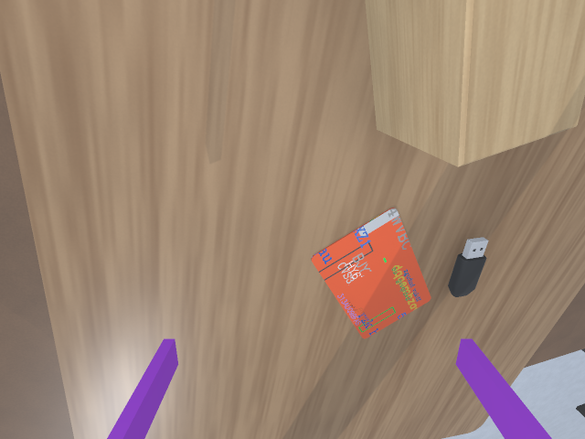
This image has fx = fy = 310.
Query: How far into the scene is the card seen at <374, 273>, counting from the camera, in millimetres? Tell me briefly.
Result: 189 millimetres.
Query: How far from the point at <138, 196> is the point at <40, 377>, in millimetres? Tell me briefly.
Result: Close to 117 millimetres.
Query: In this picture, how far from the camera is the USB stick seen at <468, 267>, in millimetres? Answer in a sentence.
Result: It's 196 millimetres away.
